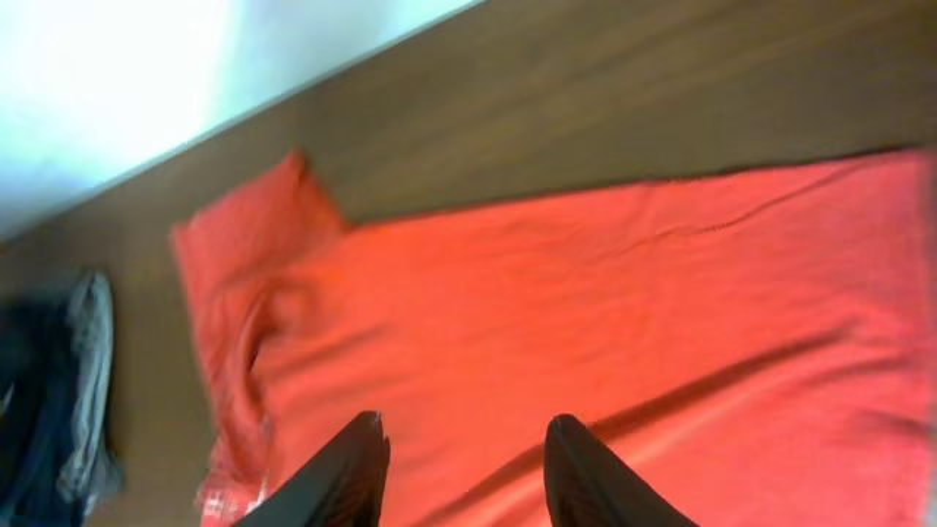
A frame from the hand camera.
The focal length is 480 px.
My fingers vs the red fabric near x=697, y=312: how far apart, left to right? Answer: Right 16.3 centimetres
